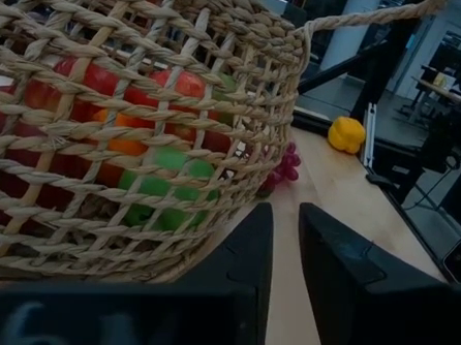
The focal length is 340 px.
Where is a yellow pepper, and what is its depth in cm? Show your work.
Pixel: (346, 134)
Endpoints: (330, 127), (362, 142)
Size in the image = √((362 − 330)² + (142 − 127)²) = 35 px
Actual size ≈ 7.5 cm
Distance = focal length × actual size / size in the image = 340 × 7.5 / 35 = 72.9 cm
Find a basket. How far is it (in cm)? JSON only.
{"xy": [113, 80], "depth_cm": 18.8}
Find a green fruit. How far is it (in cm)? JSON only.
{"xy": [170, 158], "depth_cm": 21.2}
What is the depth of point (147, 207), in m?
0.222
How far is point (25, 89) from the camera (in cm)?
17.5
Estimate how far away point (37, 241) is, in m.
0.197
